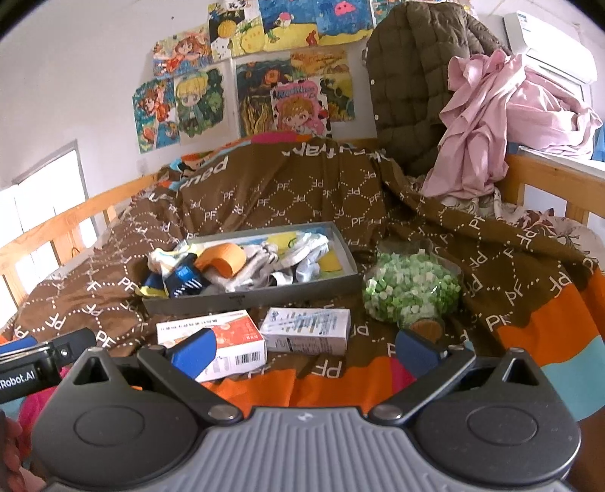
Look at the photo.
Distance from the smaller white box seen at (312, 332) to the pink garment seen at (501, 98)? No need to be exact.

Approx. 638 mm.

What is the true length of the smaller white box seen at (312, 332), not its size in pixels? No need to be exact.

Approx. 115 mm.

open gripper how much for the smaller white box seen at (312, 332)? No need to be exact.

Approx. 61 mm.

